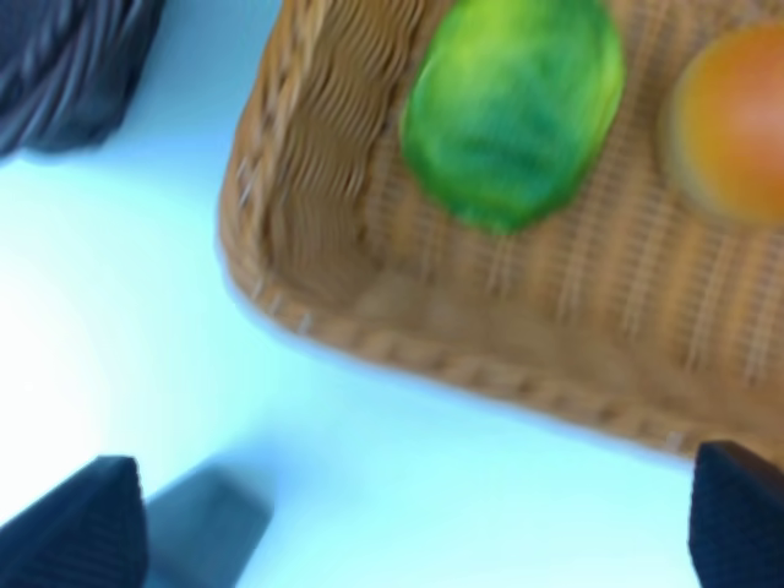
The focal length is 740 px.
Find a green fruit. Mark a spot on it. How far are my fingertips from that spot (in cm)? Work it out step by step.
Where the fingertips would meet: pixel (419, 487), depth ≈ 12.0 cm
Green fruit: pixel (510, 110), depth ≈ 21.9 cm
Forward = object depth − fingertip depth = 21.9 − 12.0 = 9.9 cm
Right of the fingertips ≈ 3.1 cm
Down from the fingertips ≈ -8.6 cm
Straight-line distance = √(forward² + right² + down²) = √(9.9² + 3.1² + (-8.6)²) = 13.5 cm
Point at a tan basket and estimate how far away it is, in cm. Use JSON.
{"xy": [627, 319], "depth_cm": 26.8}
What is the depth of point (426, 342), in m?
0.20
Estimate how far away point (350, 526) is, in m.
0.27
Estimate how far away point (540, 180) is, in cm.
23.0
